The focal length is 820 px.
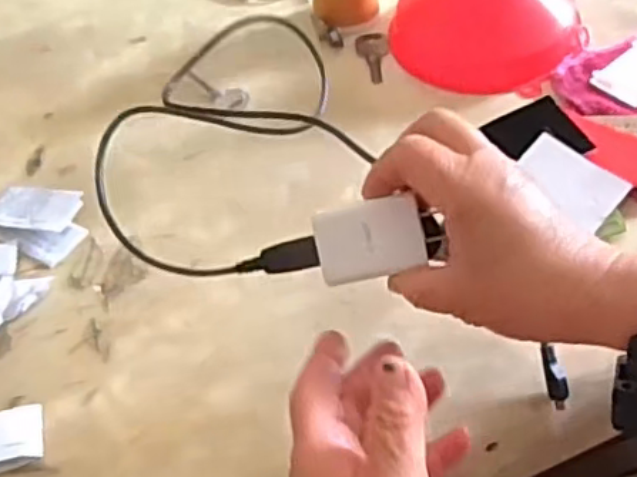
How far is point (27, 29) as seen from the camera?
0.688m

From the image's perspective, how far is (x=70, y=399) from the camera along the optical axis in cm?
45.4

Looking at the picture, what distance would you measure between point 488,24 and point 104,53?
0.961 feet

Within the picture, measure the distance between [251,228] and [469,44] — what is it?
0.658ft

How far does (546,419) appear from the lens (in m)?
0.404

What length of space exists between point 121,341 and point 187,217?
93 mm

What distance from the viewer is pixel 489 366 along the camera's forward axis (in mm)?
420

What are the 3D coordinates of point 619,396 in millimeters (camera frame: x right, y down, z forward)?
(140, 73, 360)

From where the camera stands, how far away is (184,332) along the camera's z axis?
18.49 inches

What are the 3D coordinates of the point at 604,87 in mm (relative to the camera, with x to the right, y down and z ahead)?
(194, -102, 536)

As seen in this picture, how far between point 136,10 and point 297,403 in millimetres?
445

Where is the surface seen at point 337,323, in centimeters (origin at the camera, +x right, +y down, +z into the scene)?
(1.2, 4.8, 45.4)

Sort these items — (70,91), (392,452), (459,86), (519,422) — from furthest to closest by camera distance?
(70,91), (459,86), (519,422), (392,452)

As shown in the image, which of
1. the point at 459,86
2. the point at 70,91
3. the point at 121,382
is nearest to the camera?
the point at 121,382

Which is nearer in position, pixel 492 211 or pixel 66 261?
pixel 492 211

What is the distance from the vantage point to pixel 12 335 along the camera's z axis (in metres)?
0.489

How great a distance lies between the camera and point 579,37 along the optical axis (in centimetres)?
57.5

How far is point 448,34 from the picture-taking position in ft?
1.868

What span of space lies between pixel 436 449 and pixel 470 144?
5.50 inches

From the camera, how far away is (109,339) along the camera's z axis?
475 mm

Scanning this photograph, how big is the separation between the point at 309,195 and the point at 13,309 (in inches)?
7.29

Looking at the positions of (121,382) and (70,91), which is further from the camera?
(70,91)

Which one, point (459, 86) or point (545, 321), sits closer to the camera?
point (545, 321)
